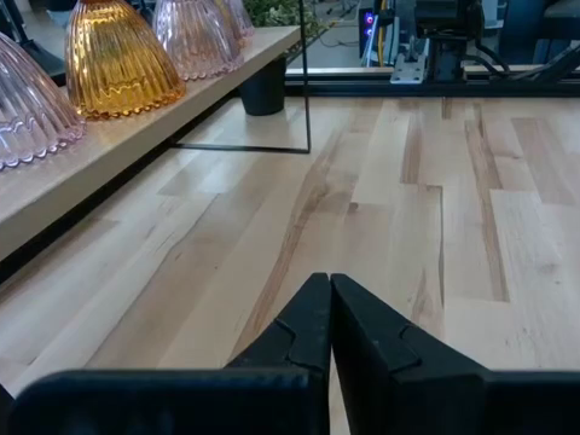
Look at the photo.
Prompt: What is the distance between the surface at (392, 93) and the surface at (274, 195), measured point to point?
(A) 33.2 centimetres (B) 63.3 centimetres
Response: (A) 33.2 centimetres

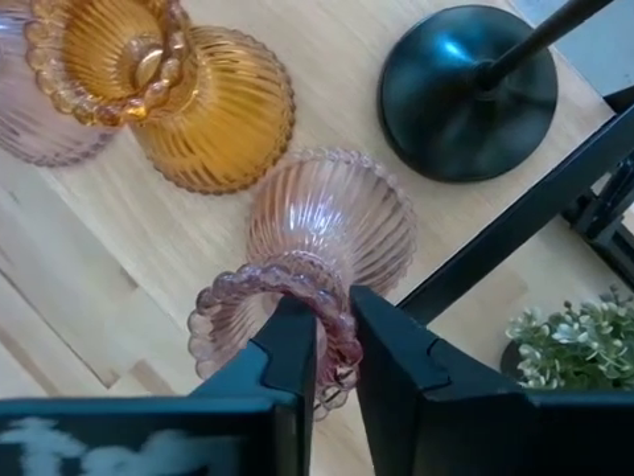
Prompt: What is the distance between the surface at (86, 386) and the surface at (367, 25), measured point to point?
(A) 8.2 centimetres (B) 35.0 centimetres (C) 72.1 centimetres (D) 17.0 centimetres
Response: (B) 35.0 centimetres

